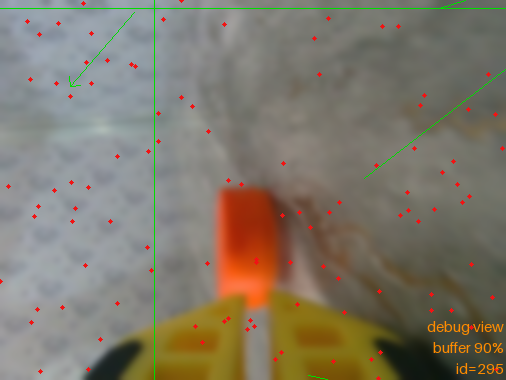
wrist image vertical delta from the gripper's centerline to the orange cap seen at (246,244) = up: 6 millimeters
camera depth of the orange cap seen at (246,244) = 113 millimeters
